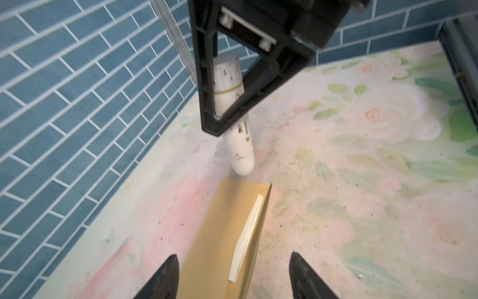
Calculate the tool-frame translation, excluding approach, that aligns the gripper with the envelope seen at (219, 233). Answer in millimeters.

Shift 19 millimeters to the left and 141 millimeters down.

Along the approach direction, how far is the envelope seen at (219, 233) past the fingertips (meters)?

The envelope seen at (219, 233) is 0.146 meters ahead.

